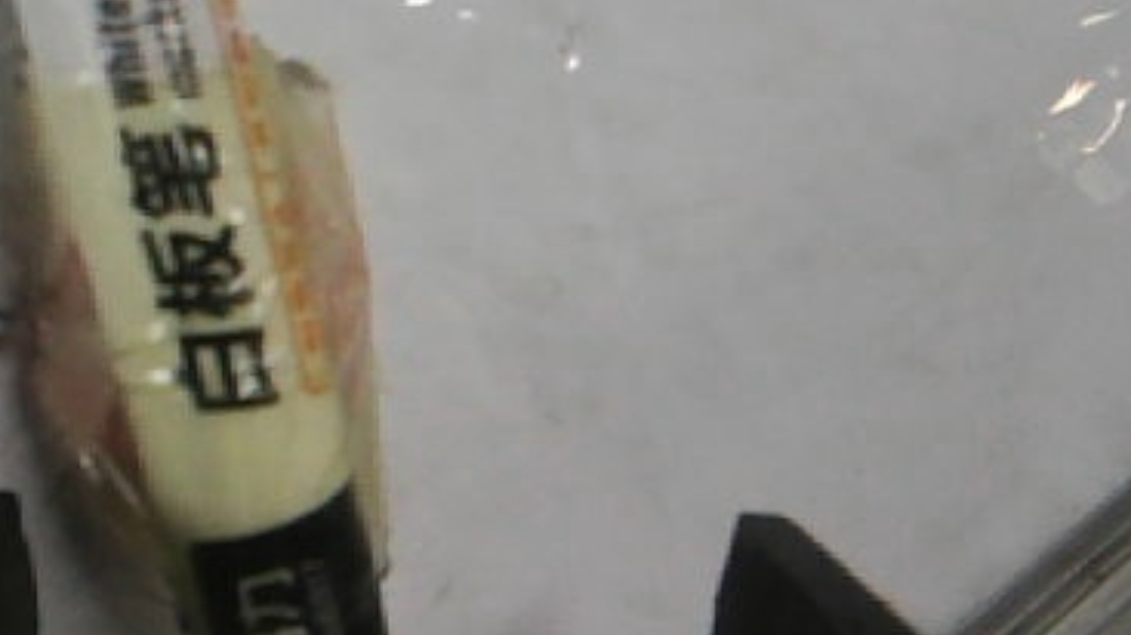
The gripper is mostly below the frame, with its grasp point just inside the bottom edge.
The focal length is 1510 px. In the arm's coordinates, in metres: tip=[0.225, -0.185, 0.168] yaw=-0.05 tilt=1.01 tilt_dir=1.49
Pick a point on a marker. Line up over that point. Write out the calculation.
Marker: pixel (171, 186)
Where the gripper would land: (369, 617)
Error right in the image: about -0.017 m
Error up in the image: about 0.017 m
Image right, in the arm's axes = (cos(yaw), sin(yaw)) = (cos(-0.05), sin(-0.05)) = (0.999, -0.050)
Image up, in the arm's axes = (-sin(yaw), cos(yaw)) = (0.050, 0.999)
Move = error right * image right + error up * image up = -0.017 * (0.999, -0.050) + 0.017 * (0.050, 0.999) = (-0.016, 0.018) m
Goal = tip + move = (0.225, -0.185) + (-0.016, 0.018) = (0.209, -0.167) m
Distance to move = sqrt((-0.016)^2 + 0.018^2) = 0.024 m
Lined up before moving (within 0.02 m)? 0.024 >= 0.02, so no
